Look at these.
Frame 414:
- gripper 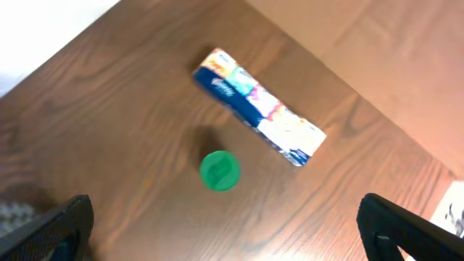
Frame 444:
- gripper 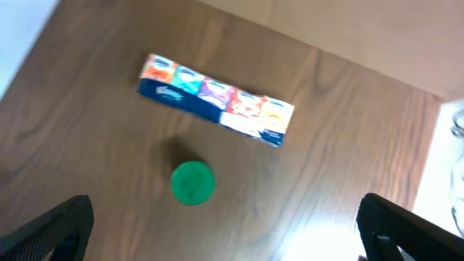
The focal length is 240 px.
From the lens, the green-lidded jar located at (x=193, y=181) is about 0.353 m away.
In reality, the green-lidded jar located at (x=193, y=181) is 0.067 m wide.
